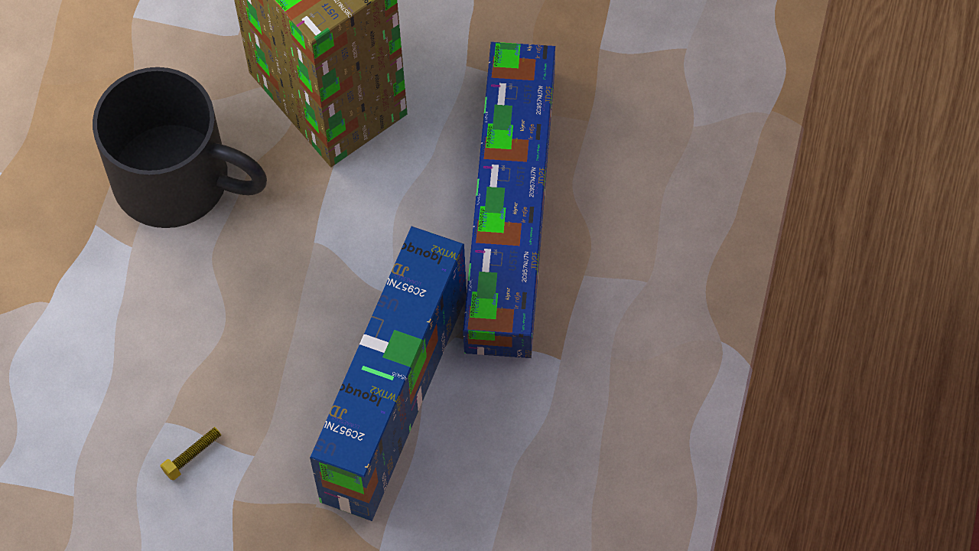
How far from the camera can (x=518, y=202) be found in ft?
5.333

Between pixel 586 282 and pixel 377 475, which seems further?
pixel 586 282

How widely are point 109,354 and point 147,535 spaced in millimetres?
130

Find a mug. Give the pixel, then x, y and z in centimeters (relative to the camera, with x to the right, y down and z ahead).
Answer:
[163,137], at (-22.6, -9.5, 168.9)

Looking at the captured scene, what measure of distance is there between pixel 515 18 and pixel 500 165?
14.3cm

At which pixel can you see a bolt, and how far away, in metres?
(189,454), 1.585 metres

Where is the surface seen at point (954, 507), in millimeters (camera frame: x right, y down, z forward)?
(422, 211, 2217)

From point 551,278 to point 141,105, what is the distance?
303 mm

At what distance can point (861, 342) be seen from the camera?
2287 millimetres

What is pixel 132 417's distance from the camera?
5.269 feet

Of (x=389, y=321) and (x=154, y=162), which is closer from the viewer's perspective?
(x=389, y=321)

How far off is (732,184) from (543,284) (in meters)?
0.150

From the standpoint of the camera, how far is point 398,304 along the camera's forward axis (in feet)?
5.071

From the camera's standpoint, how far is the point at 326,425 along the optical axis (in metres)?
1.512

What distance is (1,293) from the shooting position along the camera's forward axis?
5.396ft

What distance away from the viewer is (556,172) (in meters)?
1.678

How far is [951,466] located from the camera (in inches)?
87.96

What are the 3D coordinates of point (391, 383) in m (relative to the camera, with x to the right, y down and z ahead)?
(-0.061, 0.068, 1.523)
